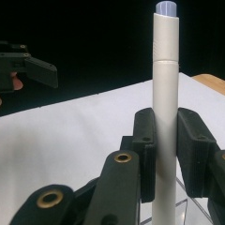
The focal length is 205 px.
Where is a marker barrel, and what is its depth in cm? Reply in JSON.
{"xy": [165, 94], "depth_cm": 9.4}
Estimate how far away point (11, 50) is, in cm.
24.0
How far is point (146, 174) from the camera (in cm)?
7.4
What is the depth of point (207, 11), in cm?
118.1
